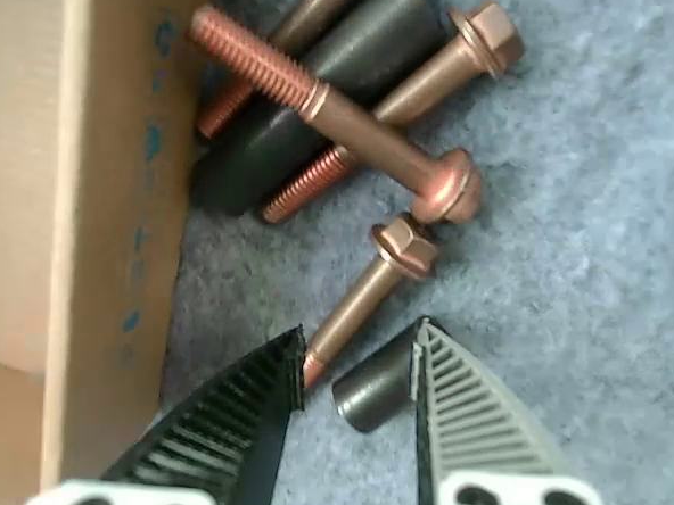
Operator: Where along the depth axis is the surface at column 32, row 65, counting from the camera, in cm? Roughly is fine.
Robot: 14
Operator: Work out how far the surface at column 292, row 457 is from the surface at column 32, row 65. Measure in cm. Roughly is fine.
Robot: 14
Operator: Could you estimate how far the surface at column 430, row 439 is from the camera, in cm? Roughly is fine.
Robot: 9
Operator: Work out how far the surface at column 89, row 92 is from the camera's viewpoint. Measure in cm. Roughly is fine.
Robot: 9
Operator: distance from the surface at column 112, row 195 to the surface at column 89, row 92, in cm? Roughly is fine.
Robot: 2
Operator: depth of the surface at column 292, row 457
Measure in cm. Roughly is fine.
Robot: 17
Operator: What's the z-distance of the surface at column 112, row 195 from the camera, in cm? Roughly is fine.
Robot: 11
